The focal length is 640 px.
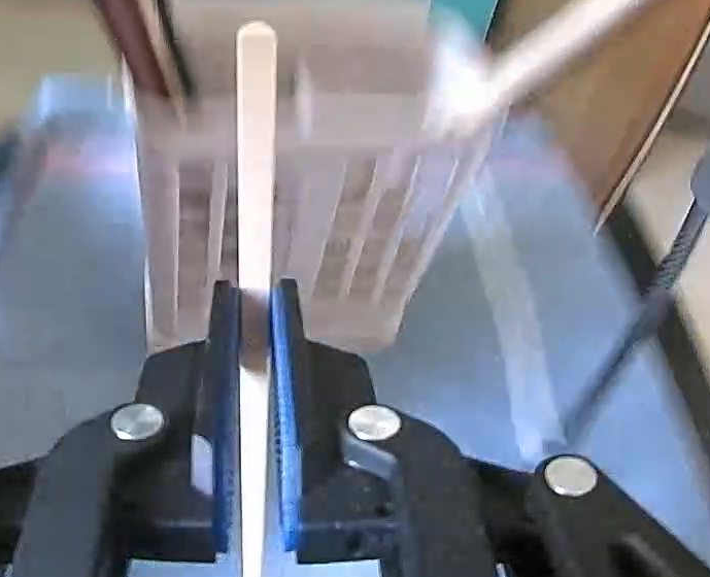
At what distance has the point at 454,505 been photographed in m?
0.072

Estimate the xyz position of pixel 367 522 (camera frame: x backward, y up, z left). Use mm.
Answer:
(-77, -30, -2)

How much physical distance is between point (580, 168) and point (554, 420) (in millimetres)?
824

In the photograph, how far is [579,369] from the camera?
36.1 centimetres

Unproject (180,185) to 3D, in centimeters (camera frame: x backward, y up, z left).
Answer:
(-20.3, 3.4, 5.8)

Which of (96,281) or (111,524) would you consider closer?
(111,524)

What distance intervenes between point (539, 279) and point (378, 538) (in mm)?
339

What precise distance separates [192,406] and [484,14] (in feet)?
4.763

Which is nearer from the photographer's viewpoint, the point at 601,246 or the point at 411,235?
the point at 411,235

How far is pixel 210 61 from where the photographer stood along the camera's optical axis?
0.237 metres

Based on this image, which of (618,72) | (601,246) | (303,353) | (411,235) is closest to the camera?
(303,353)

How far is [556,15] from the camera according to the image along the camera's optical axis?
1.127m

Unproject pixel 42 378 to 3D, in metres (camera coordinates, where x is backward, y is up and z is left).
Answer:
(-0.279, -0.050, 0.147)

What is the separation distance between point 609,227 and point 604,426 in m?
0.929

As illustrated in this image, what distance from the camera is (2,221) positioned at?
31.2 centimetres

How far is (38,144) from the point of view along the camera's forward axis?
34.8 cm

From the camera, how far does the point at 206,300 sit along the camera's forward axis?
0.862 feet

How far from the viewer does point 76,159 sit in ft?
1.149

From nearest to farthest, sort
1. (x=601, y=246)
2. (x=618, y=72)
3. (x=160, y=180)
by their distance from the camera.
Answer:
(x=160, y=180)
(x=601, y=246)
(x=618, y=72)

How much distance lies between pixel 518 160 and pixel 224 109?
27.8cm

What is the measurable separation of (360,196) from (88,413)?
165mm

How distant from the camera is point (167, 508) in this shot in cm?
7.3

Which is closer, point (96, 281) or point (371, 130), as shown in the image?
point (371, 130)
